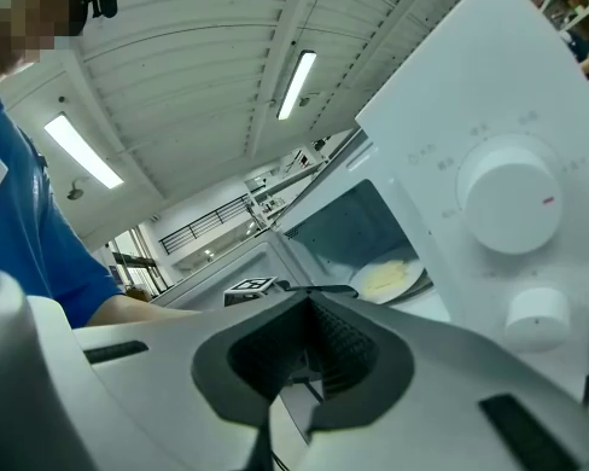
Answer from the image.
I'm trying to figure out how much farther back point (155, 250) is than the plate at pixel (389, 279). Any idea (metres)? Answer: Around 3.75 metres, I think.
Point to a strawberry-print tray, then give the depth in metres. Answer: This image doesn't seem to have a strawberry-print tray in it.
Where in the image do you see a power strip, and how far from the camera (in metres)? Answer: I can't spot any power strip.
